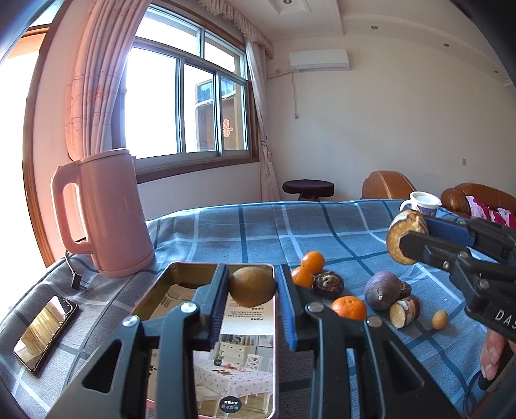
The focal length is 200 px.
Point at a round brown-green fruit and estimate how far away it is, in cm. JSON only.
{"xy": [252, 287], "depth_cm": 10.6}
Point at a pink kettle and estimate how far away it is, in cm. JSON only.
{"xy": [110, 213], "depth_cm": 28.3}
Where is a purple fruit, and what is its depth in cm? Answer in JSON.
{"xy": [382, 290], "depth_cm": 18.7}
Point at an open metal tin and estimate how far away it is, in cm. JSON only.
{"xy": [187, 272], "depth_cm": 27.2}
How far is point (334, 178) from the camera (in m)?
2.368
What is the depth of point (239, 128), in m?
2.209
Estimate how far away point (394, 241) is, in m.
0.111
